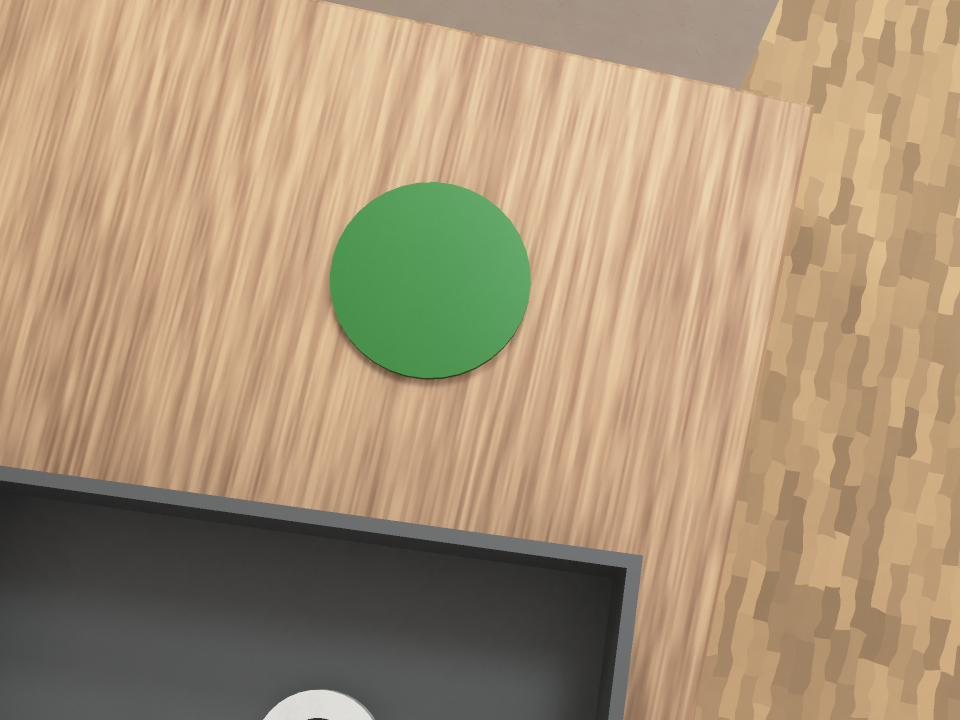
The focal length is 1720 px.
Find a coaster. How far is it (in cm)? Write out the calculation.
Pixel: (430, 280)
Opposite edges: (330, 281), (530, 281)
Span in pixels = 530 - 330 = 200 px
Physical span ~ 9.2 cm
Distance = focal length * physical span / span in pixels = 1720 * 9.2 / 200 = 79.1 cm
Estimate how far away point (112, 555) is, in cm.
76.8
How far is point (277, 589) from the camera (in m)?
0.766
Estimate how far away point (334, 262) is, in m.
0.792
